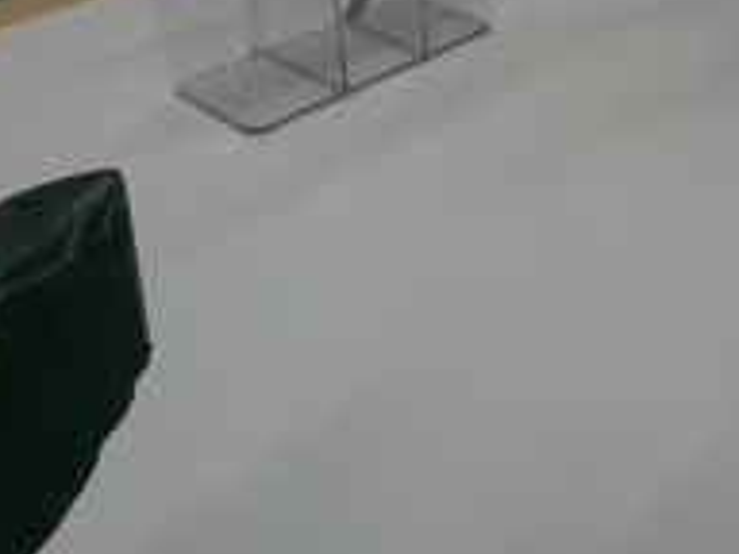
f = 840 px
Relative to the camera, the spot at column 637, row 502 sits at a depth of 169 millimetres.
The spot at column 144, row 94 is more remote from the camera than the spot at column 687, row 240 by 106 millimetres.
Taking depth into account, the spot at column 144, row 94 and the spot at column 637, row 502 are 254 millimetres apart.
The distance from the camera to the spot at column 144, row 244 is 258 millimetres.
In camera coordinates, the spot at column 413, row 155 has a depth of 286 millimetres.
The picture puts the spot at column 463, row 332 at a depth of 214 millimetres.
